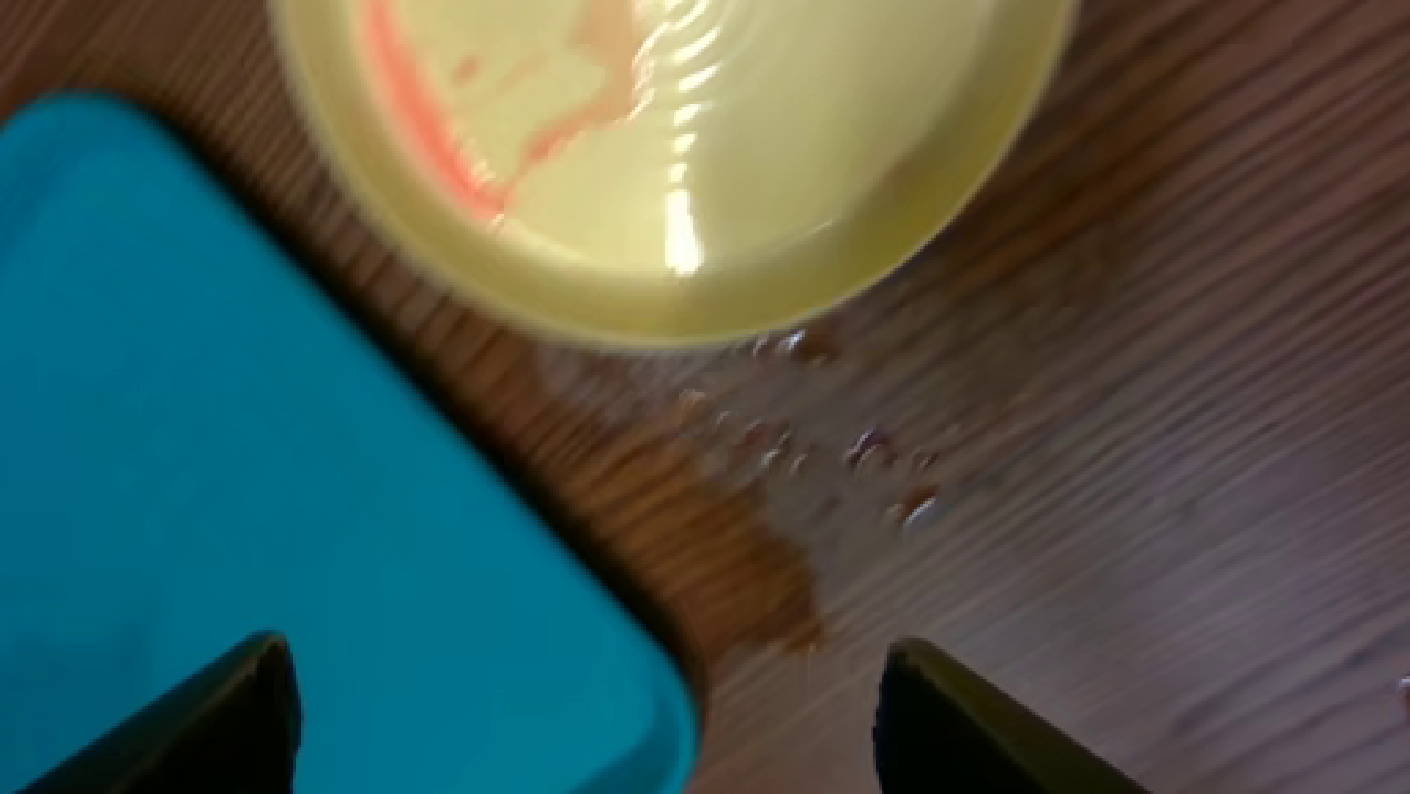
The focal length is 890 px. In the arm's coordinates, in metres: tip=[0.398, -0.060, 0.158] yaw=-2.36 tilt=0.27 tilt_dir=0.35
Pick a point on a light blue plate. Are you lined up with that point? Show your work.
Light blue plate: pixel (138, 472)
Where the gripper would land: (725, 324)
Gap right in the picture ≈ -0.208 m
Gap up in the picture ≈ -0.077 m
Picture right, in the arm's axes = (cos(yaw), sin(yaw)) = (cos(-2.36), sin(-2.36)) = (-0.710, -0.704)
Picture up, in the arm's axes = (-sin(yaw), cos(yaw)) = (0.704, -0.710)
Move = gap right × picture right + gap up × picture up = -0.208 × (-0.710, -0.704) + (-0.077) × (0.704, -0.710) = (0.093, 0.201) m
Target = tip + move = (0.398, -0.060) + (0.093, 0.201) = (0.491, 0.141) m
Distance to move = √(0.093² + 0.201²) = 0.221 m
Lined up (within 0.02 m)? 0.221 ≥ 0.02, so no
